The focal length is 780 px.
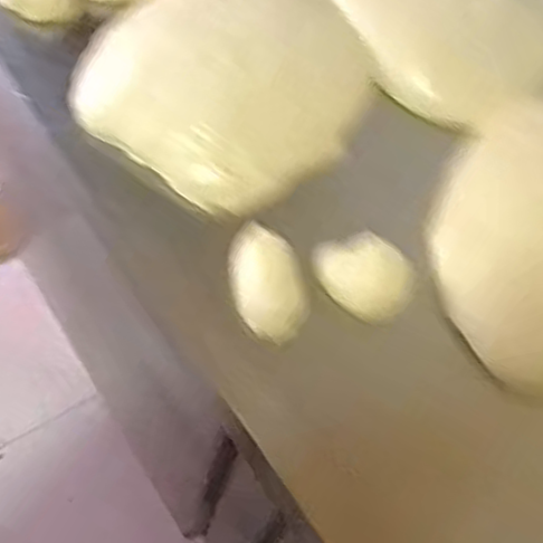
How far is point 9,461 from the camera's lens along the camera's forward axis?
1353 mm

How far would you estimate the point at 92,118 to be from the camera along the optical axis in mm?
750

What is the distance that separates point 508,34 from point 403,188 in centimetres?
21.4

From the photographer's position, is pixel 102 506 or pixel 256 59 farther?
pixel 102 506

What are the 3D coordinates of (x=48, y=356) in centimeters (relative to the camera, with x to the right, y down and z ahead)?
(-40.8, 15.7, 142.7)

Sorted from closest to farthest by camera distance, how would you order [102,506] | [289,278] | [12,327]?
1. [289,278]
2. [102,506]
3. [12,327]

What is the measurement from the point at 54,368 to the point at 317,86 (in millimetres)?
854

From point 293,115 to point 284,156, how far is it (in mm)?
46

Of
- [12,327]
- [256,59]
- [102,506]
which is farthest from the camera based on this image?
[12,327]

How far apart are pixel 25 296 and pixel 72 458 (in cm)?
33.3

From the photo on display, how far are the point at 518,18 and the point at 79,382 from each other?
36.98 inches

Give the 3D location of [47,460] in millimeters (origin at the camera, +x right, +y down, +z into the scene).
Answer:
(-388, 329, 1348)

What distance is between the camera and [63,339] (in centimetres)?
144.1

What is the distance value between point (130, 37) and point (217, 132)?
5.88 inches

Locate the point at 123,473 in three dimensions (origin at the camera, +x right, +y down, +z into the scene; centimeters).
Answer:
(-25.0, 34.2, 131.5)

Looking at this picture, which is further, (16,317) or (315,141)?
(16,317)

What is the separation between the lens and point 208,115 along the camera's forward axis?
28.17 inches

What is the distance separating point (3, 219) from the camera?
60.13 inches

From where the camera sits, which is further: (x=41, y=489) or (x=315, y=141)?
(x=41, y=489)

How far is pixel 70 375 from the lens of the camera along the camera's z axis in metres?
1.40

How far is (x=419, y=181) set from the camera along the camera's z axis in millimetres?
807

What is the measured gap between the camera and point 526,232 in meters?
0.78

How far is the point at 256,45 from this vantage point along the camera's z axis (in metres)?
0.77
